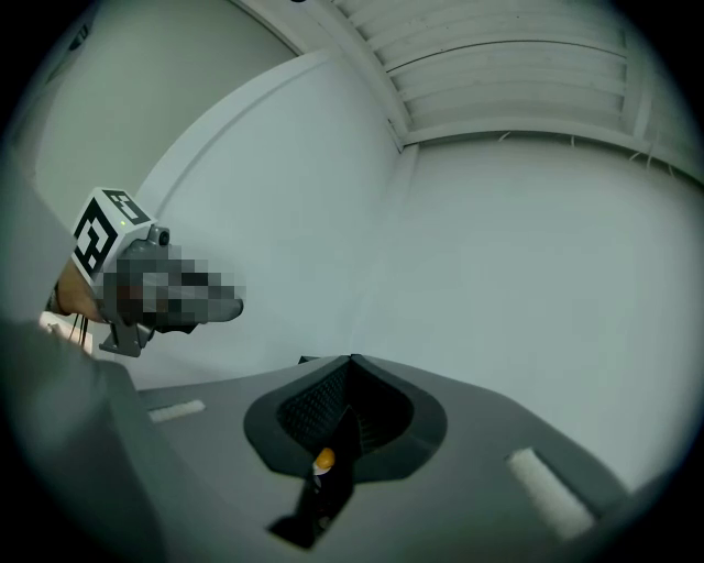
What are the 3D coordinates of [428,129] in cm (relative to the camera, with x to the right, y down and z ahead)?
(56.3, -109.6, 92.1)

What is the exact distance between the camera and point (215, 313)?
0.136 m

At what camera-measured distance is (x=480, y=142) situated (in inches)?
31.35

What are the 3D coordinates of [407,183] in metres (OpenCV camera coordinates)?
(0.377, -0.644, 1.017)

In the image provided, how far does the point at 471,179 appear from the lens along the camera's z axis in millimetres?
765

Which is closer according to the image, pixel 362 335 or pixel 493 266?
pixel 493 266

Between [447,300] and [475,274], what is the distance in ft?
0.554

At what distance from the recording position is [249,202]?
493mm

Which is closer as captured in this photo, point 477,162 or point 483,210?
point 483,210

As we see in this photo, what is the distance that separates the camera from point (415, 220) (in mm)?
897

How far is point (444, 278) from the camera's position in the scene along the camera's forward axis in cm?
68.5

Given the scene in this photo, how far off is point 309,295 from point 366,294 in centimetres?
30.0

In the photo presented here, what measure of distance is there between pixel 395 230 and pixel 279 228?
2.116 feet

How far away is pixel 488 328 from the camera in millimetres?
509

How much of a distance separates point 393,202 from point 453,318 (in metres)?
0.789

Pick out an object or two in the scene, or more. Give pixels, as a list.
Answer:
- orange food (325, 455)

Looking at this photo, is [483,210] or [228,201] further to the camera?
[483,210]

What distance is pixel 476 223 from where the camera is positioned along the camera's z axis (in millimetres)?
678
